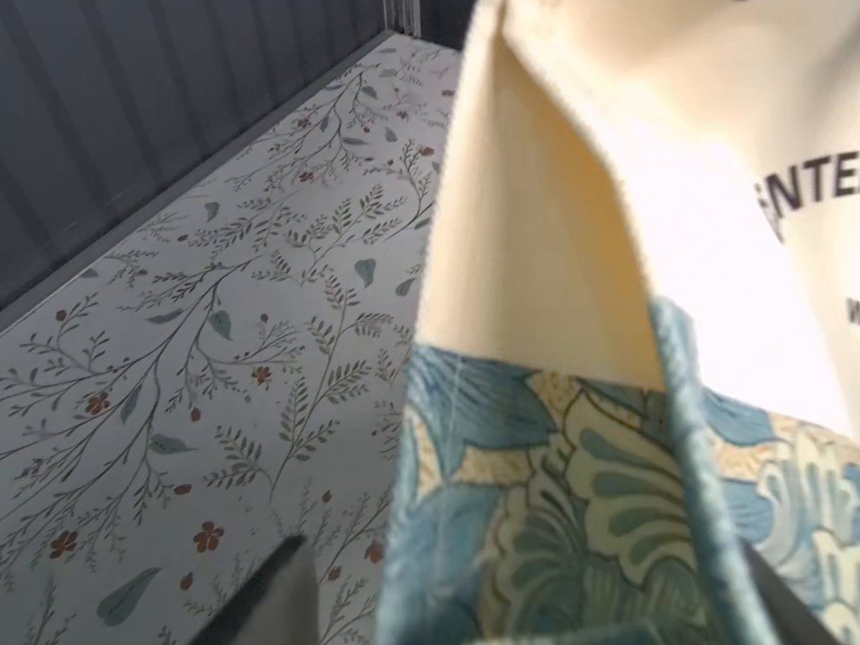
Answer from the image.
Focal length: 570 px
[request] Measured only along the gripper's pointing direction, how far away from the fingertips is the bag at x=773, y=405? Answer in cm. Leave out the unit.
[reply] 5.2
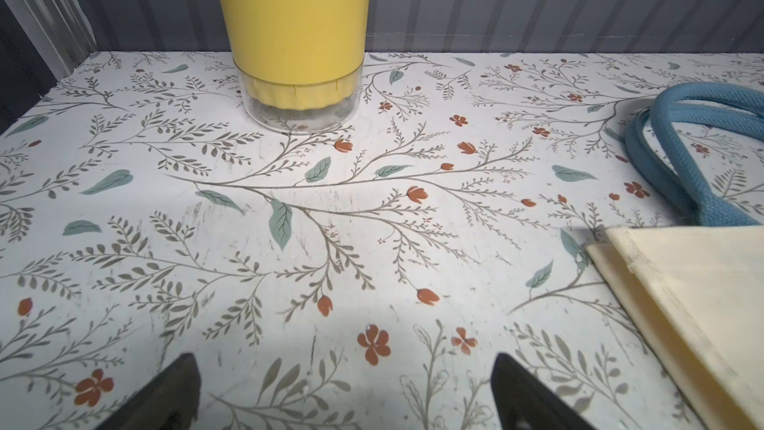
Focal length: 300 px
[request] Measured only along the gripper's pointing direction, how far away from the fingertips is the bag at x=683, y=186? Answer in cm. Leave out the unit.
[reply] 12.4
